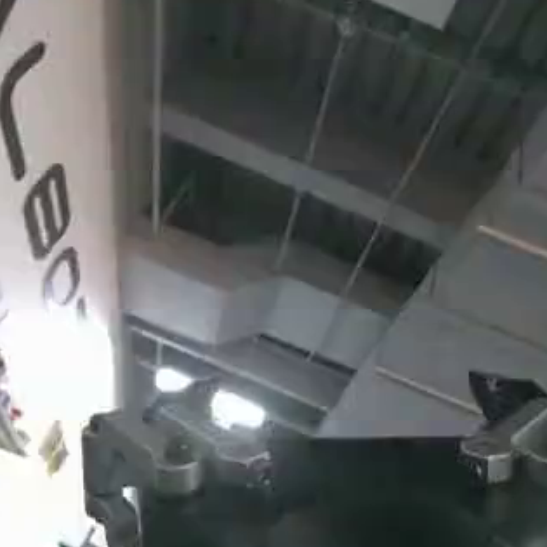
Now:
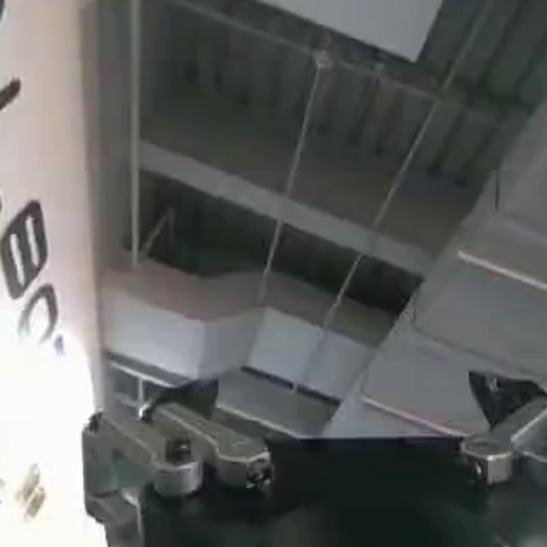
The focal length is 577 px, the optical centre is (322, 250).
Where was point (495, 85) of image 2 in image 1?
[523, 55]
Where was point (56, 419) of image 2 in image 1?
[77, 380]
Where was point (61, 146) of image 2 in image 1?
[85, 110]
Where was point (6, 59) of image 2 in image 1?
[30, 21]
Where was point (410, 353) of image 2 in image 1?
[427, 325]
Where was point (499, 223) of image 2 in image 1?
[522, 197]
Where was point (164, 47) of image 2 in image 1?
[187, 11]
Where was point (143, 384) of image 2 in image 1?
[161, 348]
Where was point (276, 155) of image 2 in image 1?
[298, 123]
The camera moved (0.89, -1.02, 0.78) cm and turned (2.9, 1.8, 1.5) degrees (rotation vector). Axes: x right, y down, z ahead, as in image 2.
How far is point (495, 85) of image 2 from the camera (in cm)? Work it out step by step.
Same point in image 1: (523, 55)
Lens distortion: small
Without the rotation = (523, 55) rotated by (-2.9, -1.8, -1.5) degrees = (495, 84)
Shift in y = 84 - 85 = -1 px, too small to triangulate
Depth ≈ 344.6 cm
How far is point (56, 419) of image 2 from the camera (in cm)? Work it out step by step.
Same point in image 1: (77, 380)
Lens distortion: small
Without the rotation = (77, 380) rotated by (-2.9, -1.8, -1.5) degrees = (56, 420)
Shift in y = 420 - 419 = 1 px, too small to triangulate
Depth ≈ 561.9 cm
